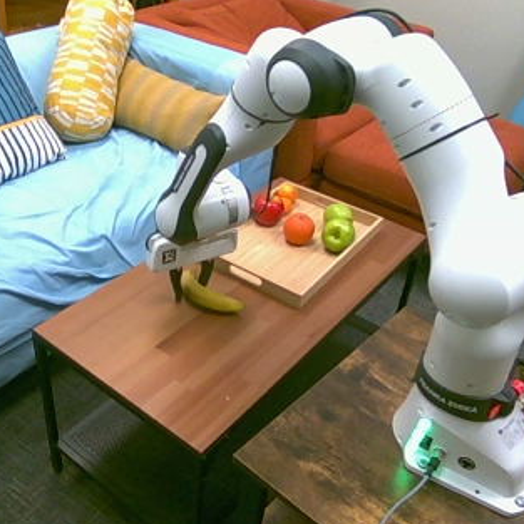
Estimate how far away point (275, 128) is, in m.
1.015
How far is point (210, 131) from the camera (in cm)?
104.5
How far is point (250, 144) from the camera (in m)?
1.033
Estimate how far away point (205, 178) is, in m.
1.073
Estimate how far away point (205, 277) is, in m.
1.416
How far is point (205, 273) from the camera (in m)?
1.412
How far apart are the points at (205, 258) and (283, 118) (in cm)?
44.4
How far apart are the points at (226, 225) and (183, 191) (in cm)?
11.9
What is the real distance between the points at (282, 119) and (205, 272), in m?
0.482
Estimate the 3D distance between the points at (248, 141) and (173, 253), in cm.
36.9
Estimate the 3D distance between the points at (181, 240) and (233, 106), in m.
0.256
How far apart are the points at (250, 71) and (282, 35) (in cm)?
7.0
